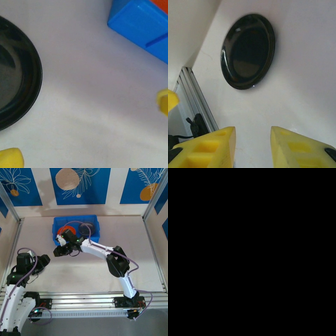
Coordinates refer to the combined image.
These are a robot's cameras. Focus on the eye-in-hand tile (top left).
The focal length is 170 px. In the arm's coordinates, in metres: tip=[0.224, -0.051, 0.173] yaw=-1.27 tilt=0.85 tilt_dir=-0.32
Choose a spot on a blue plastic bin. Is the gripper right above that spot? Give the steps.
Blue plastic bin: at (166, 39)
Where the gripper would land: (41, 141)
Error right in the image: about 0.190 m
Error up in the image: about 0.171 m
Image right, in the arm's axes = (cos(yaw), sin(yaw)) = (cos(-1.27), sin(-1.27)) = (0.296, -0.955)
Image up, in the arm's axes = (-sin(yaw), cos(yaw)) = (0.955, 0.296)
Move = error right * image right + error up * image up = 0.190 * (0.296, -0.955) + 0.171 * (0.955, 0.296) = (0.220, -0.131) m
New position = tip + move = (0.224, -0.051) + (0.220, -0.131) = (0.444, -0.182) m
Length of the move = sqrt(0.220^2 + (-0.131)^2) = 0.256 m
Lined up (within 0.02 m)? 0.256 >= 0.02, so no
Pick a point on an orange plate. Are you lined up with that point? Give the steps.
Orange plate: at (162, 3)
Where the gripper would land: (41, 141)
Error right in the image: about 0.229 m
Error up in the image: about 0.284 m
Image right, in the arm's axes = (cos(yaw), sin(yaw)) = (cos(-1.27), sin(-1.27)) = (0.296, -0.955)
Image up, in the arm's axes = (-sin(yaw), cos(yaw)) = (0.955, 0.296)
Move = error right * image right + error up * image up = 0.229 * (0.296, -0.955) + 0.284 * (0.955, 0.296) = (0.339, -0.135) m
New position = tip + move = (0.224, -0.051) + (0.339, -0.135) = (0.563, -0.186) m
Length of the move = sqrt(0.339^2 + (-0.135)^2) = 0.365 m
Lined up (within 0.02 m)? 0.365 >= 0.02, so no
